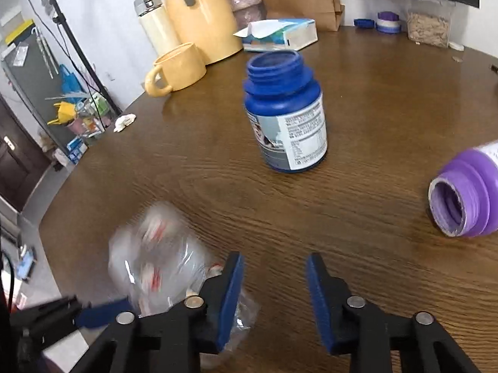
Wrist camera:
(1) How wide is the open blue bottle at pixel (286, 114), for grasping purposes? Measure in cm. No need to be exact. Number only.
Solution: 6
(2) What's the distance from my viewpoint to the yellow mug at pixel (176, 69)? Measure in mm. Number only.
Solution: 374
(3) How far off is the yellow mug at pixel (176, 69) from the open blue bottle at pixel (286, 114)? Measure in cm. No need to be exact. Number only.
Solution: 35
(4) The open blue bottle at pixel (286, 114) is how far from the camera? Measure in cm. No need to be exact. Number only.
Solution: 16
